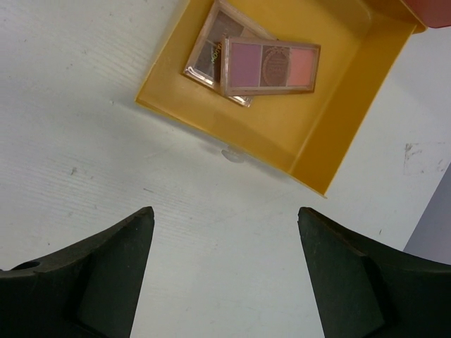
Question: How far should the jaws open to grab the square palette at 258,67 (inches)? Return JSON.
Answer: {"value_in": 1.8}

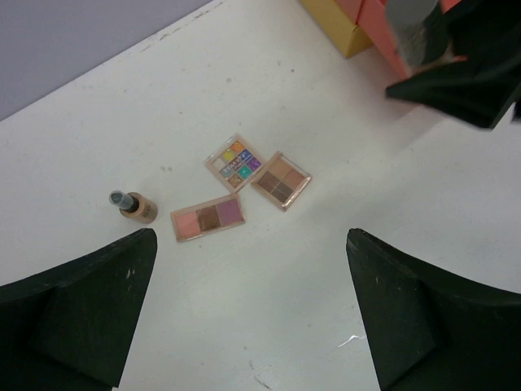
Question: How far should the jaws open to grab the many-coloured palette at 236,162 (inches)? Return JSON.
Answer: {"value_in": 2.8}

